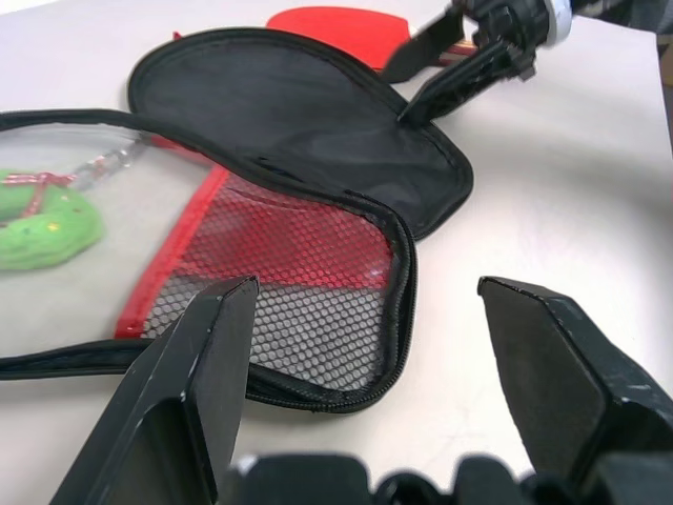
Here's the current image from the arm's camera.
Is the spot at [364, 246] more remote from the camera than the spot at [478, 92]? (yes/no)
no
Could you estimate how far the spot at [346, 147] is from the camera in m? Round it.
0.28 meters
closer to camera: the spot at [387, 367] or the spot at [276, 143]?
the spot at [387, 367]
Taking the spot at [47, 246] as the reference, how far behind it is the spot at [190, 190] in depth in m? Round it.
0.05 meters
